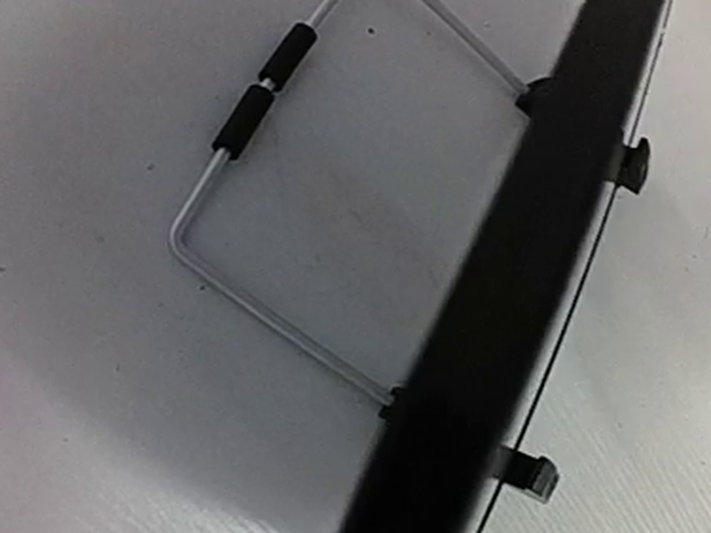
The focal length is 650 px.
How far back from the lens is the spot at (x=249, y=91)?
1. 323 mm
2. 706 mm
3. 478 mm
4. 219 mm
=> 4
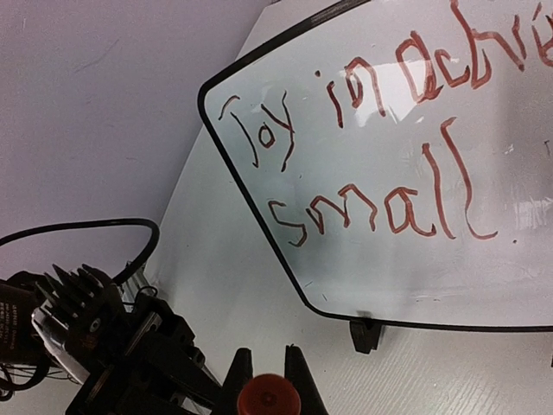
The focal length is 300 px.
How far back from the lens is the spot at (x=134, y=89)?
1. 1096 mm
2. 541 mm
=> 2
